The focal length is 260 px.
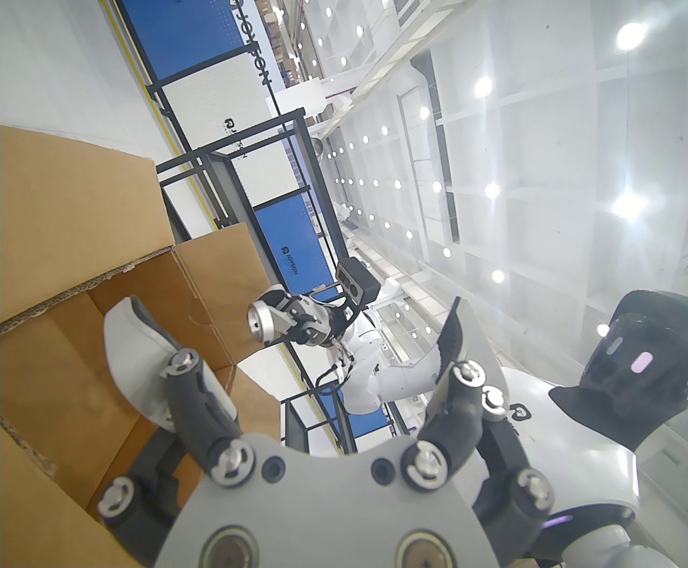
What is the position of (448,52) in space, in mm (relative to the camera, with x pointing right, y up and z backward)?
(2060, 4075, -4168)

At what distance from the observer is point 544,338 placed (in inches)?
187.90

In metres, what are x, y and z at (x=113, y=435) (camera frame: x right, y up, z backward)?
(-0.295, -0.201, -0.332)

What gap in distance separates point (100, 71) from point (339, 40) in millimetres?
6193

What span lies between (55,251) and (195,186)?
2.792 m

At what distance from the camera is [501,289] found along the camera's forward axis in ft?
17.263

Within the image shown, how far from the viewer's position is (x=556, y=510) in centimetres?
30.9

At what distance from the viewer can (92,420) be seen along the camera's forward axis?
30.9 cm

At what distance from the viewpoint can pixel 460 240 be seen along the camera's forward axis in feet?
18.836

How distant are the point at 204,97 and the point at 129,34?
896mm

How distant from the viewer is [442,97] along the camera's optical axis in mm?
4630

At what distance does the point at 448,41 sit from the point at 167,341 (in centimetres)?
616.2

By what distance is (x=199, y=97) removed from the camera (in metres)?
2.410

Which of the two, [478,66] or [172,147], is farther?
[478,66]

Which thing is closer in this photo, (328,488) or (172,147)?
(328,488)

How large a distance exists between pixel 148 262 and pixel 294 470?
1.410 ft

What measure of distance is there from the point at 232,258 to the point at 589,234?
5.058 meters

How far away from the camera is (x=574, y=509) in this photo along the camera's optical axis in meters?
0.301

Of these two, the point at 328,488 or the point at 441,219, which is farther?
the point at 441,219

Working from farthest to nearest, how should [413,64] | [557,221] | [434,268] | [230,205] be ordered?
[434,268]
[413,64]
[557,221]
[230,205]

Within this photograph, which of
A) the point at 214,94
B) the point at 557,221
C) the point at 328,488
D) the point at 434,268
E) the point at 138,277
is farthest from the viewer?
the point at 434,268

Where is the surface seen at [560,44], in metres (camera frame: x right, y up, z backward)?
(2.919, 3.062, -2.816)

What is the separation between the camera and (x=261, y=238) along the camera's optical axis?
125.2cm
